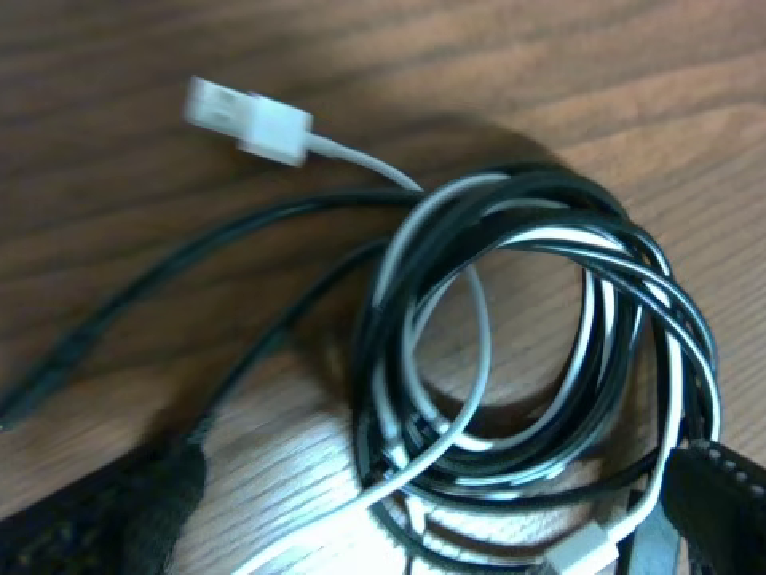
Estimate how far from the lens the white plug at [248, 117] is.
123 mm
is the white plug at [248, 117] left of the jaws
Yes or no?
yes
